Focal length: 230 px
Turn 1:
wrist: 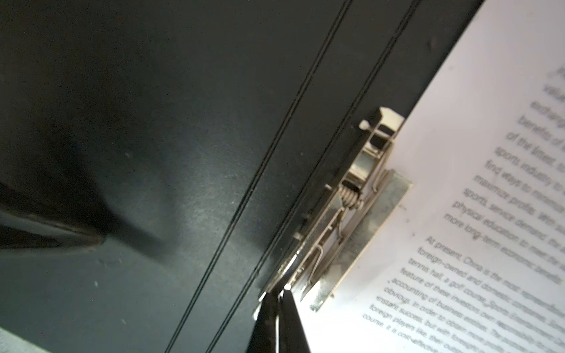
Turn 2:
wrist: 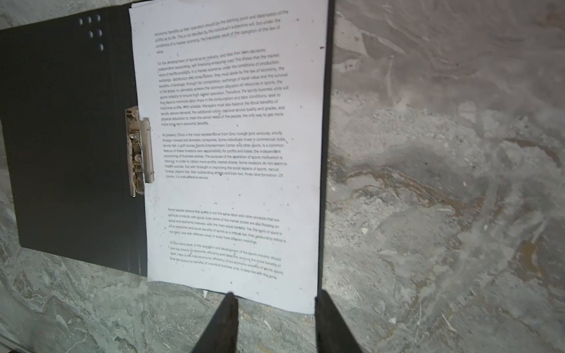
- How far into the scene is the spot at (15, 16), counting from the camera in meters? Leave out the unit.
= 0.290
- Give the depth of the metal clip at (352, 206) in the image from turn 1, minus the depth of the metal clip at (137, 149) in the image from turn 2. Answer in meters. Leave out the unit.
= -0.176
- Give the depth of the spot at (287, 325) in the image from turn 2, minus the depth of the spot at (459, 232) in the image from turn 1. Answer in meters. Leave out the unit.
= 0.155
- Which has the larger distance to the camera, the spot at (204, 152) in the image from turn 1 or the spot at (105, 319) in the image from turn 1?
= spot at (105, 319) in the image from turn 1
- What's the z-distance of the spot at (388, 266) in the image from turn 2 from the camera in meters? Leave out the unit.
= 0.213
